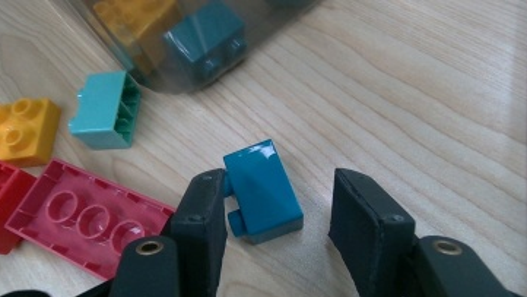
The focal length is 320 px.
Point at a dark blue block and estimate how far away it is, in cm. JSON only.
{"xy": [262, 192], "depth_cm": 10.9}
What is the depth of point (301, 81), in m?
0.14
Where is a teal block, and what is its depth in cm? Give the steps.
Pixel: (101, 110)
Endpoints: (96, 149), (113, 72)
Size in the image = √((113 - 96)² + (149 - 72)²) = 79 px
Actual size ≈ 3.5 cm
Distance from the camera = focal length × actual size / size in the image = 320 × 3.5 / 79 = 14.2 cm
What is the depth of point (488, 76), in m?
0.13
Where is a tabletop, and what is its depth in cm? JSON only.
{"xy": [419, 94], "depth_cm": 13.3}
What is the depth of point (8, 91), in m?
0.17
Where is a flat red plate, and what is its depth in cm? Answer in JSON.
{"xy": [86, 215], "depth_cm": 11.9}
